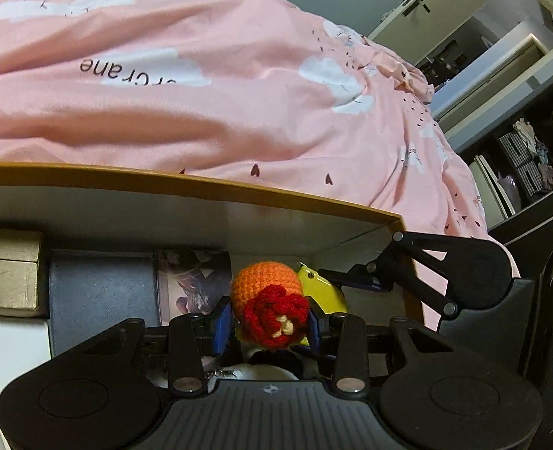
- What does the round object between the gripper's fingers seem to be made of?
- Crocheted or knitted yarn
- Which lies at the greater depth: the spot near (232,208) or the picture card near (195,283)?
- the picture card
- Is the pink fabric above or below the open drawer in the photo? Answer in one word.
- Above
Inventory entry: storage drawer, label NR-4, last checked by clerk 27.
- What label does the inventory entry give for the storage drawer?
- The storage drawer's label is NR-4.
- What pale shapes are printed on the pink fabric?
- White clouds
- Report the depth value at the red flower near (269,305). (Unit: millimeters)
- roughly 124 millimetres
- I need the actual distance from the picture card near (195,283) to the spot near (232,208), not the on-screen one. (Unit: millimeters)
- roughly 71 millimetres
